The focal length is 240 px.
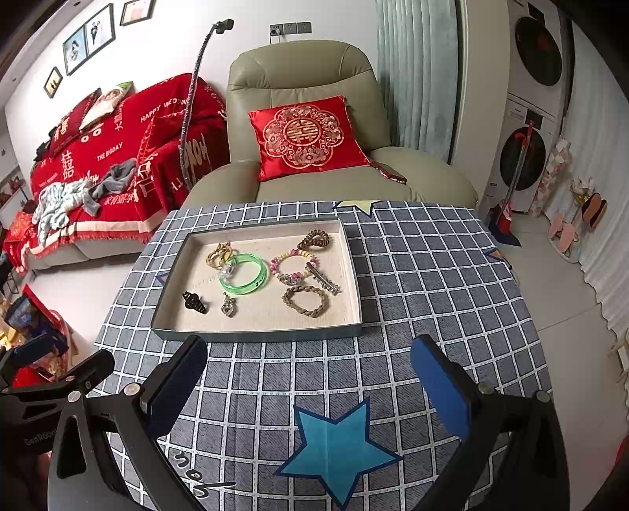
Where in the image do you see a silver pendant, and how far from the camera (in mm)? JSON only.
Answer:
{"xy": [228, 307], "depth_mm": 335}

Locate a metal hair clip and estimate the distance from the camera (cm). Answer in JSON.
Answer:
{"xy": [323, 280], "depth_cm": 35.4}

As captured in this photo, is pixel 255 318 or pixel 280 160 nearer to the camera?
pixel 255 318

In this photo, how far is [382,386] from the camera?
0.251m

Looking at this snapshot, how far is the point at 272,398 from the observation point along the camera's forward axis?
0.252 meters

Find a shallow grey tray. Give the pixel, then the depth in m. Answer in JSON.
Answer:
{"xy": [255, 336], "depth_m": 0.286}

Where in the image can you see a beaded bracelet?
(293, 267)

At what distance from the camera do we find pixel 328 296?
1.128ft

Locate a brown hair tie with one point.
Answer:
(314, 238)

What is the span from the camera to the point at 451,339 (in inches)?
10.92

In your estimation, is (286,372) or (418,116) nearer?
(286,372)

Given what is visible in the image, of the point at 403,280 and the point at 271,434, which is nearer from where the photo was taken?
the point at 271,434

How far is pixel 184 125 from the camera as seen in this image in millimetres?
638

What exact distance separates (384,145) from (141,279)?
1125mm

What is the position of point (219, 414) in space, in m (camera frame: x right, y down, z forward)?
(-0.106, 0.176, 0.237)

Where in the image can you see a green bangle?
(244, 275)

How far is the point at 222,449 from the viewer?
207 mm

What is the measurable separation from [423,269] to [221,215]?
1.424 ft

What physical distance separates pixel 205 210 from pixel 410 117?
3.340ft

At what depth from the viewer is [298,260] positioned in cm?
39.4

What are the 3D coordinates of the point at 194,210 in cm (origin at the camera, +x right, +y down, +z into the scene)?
(-28.1, -14.3, 54.1)

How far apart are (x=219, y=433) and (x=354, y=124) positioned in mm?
1159

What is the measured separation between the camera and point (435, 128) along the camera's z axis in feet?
2.582
